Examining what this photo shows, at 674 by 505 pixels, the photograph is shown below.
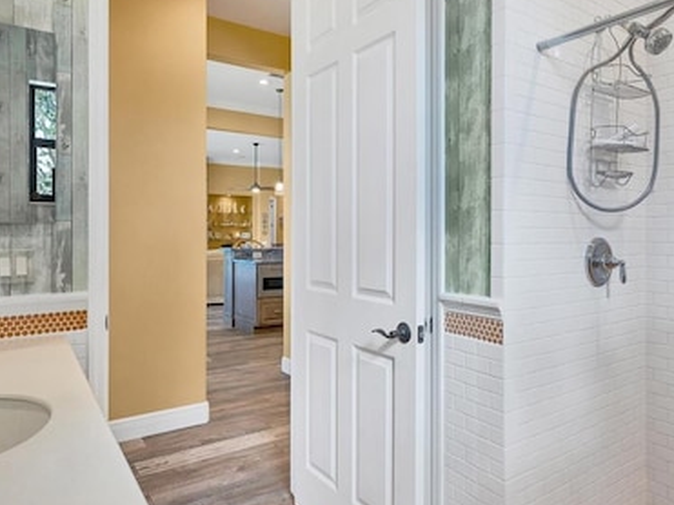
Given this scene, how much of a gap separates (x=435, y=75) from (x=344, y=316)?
0.93 metres

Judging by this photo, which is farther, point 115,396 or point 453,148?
point 115,396

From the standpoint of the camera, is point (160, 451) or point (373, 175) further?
point (160, 451)

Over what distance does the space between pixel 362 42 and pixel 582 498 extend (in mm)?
1768

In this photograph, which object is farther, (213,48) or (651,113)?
(213,48)

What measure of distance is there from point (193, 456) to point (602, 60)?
2714mm

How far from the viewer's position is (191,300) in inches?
129

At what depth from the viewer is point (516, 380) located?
1.51m

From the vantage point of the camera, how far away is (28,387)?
1.24 m

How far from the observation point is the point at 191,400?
3.26 metres

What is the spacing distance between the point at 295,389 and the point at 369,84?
1.34m

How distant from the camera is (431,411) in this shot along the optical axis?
5.70 ft

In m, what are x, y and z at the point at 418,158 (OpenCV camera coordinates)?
(0.26, -0.29, 1.55)

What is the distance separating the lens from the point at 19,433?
1150 mm

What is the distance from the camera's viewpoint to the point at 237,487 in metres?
2.46

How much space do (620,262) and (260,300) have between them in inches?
196

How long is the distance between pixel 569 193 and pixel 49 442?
157 centimetres

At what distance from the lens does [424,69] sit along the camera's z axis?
60.8 inches

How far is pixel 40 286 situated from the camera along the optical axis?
1.81 m

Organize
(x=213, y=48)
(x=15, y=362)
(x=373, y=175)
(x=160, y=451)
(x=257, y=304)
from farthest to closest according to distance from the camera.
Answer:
(x=257, y=304) → (x=213, y=48) → (x=160, y=451) → (x=373, y=175) → (x=15, y=362)

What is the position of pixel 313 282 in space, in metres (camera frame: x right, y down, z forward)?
(-0.09, 0.12, 2.09)

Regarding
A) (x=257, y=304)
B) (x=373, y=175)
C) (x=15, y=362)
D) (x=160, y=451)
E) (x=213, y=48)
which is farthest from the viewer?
(x=257, y=304)

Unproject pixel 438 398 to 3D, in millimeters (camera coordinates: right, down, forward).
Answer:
(354, 501, 1711)
